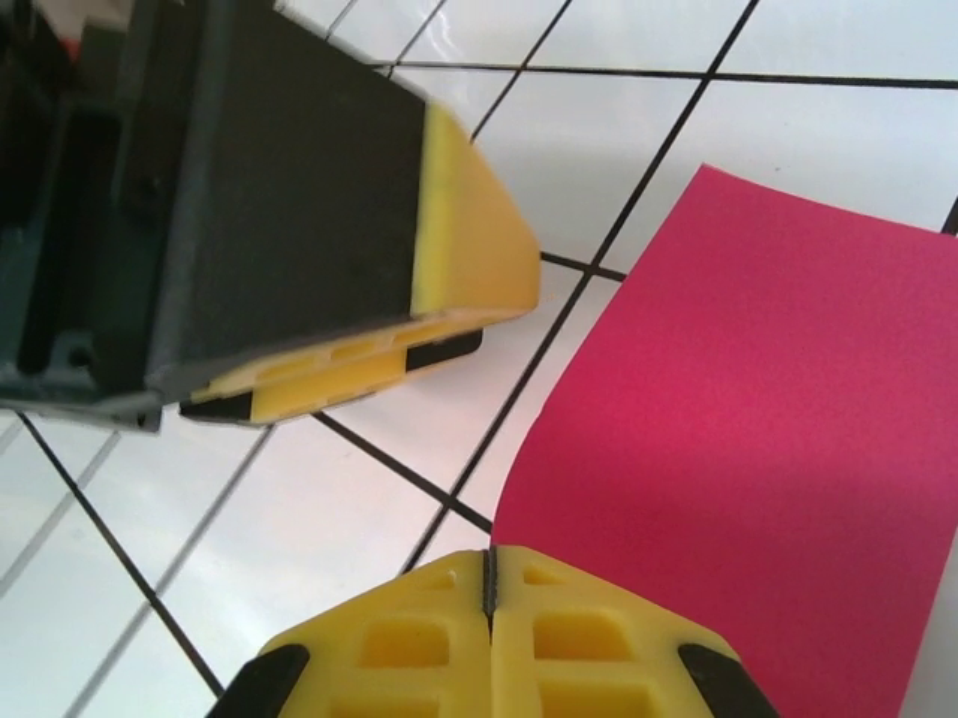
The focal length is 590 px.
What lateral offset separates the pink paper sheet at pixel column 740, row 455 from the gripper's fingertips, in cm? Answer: right by 6.9
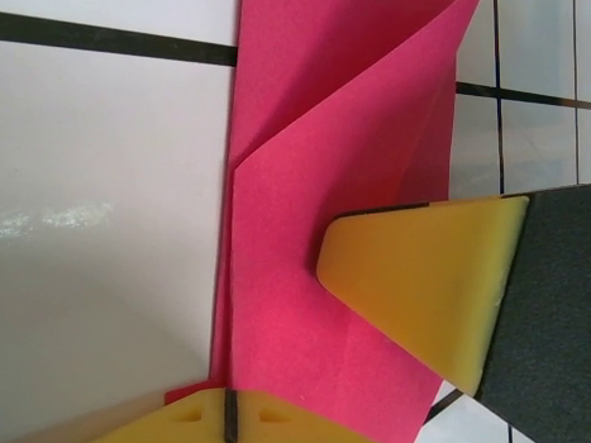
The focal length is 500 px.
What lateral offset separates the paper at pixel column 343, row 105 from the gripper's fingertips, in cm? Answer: right by 2.7
